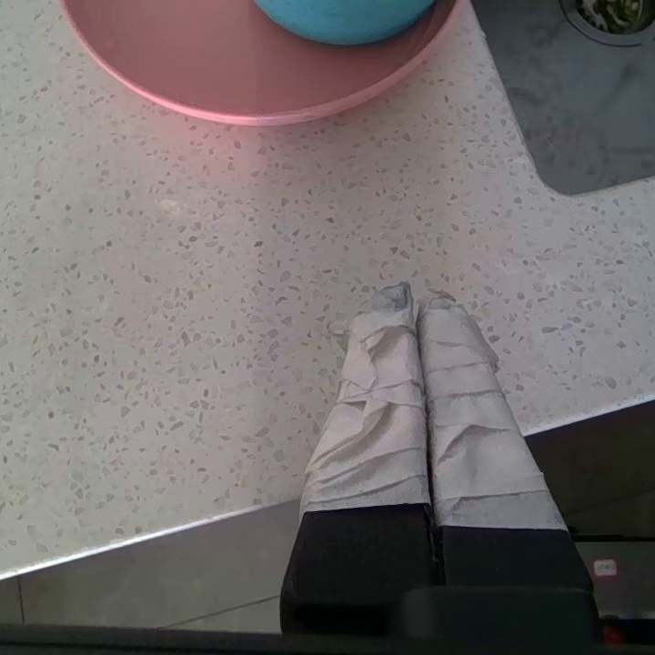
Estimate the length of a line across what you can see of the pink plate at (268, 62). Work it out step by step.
Real span: about 14.6 cm
Edge pixels: (99, 62), (420, 62)
Span in the image = 420 - 99 = 321 px
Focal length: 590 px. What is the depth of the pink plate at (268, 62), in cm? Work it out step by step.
Depth = focal length * real span / span in the image = 590 * 14.6 / 321 = 26.8 cm
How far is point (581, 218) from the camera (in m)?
0.274
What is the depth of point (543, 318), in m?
0.262
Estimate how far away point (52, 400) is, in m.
0.256
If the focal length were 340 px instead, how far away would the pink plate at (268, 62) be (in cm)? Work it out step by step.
Depth = focal length * real span / span in the image = 340 * 14.6 / 321 = 15.5 cm
